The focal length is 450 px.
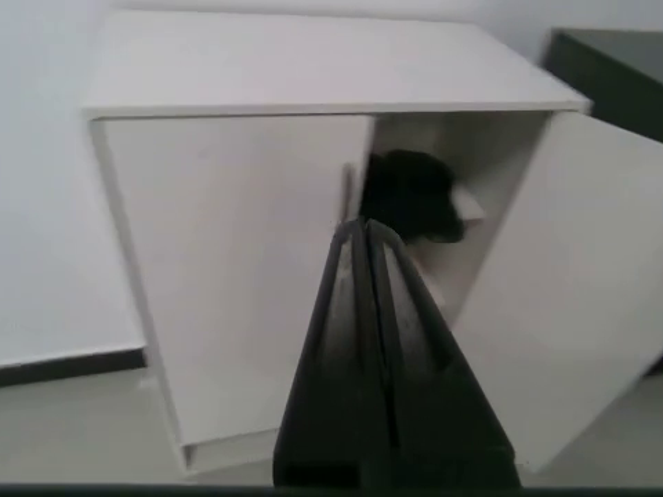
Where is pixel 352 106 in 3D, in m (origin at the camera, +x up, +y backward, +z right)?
(0.125, -0.397, 0.018)

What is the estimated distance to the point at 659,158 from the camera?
1.448ft

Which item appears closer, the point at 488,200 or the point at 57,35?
the point at 57,35

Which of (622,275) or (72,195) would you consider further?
(72,195)

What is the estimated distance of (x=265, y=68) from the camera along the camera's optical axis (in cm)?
43.2

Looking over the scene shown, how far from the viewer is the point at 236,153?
0.392 metres

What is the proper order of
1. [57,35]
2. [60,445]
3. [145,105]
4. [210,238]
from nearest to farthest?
1. [145,105]
2. [210,238]
3. [57,35]
4. [60,445]

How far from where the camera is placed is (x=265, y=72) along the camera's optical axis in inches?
16.64

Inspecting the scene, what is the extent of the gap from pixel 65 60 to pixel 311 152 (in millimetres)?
369

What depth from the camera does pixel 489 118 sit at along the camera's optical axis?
619mm

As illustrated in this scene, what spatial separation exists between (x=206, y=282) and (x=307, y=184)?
0.517 feet

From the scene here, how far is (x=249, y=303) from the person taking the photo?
0.529m

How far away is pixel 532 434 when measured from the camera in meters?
0.733

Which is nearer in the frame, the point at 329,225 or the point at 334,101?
the point at 334,101

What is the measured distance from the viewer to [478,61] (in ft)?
1.726

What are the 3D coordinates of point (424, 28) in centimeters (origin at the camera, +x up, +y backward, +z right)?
(29.5, -60.3, 12.4)

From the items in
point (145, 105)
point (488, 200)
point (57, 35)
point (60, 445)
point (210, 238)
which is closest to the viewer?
point (145, 105)

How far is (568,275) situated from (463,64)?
290 millimetres

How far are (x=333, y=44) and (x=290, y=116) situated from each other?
17.2cm

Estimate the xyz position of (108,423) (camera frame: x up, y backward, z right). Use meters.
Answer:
(-0.350, -0.890, -0.447)

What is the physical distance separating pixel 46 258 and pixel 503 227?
0.713 meters

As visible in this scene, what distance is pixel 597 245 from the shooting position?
1.727 feet

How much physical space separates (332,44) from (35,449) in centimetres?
89.7
